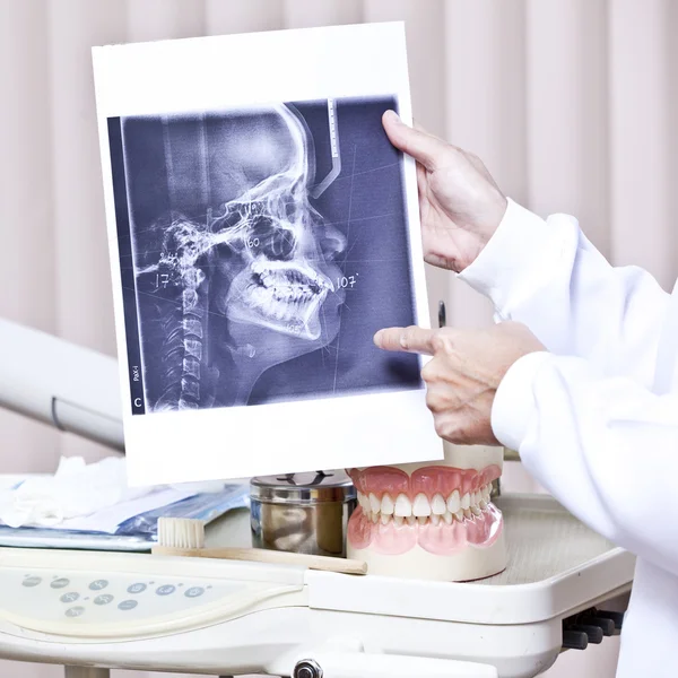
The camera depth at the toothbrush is 117.3 cm.
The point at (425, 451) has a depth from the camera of 112.7 cm.
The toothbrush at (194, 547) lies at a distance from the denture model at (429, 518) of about 17.9 cm.
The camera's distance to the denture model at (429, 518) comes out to 113.6 cm.
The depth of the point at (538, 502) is 136.4 cm.
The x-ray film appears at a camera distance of 116.1 cm.
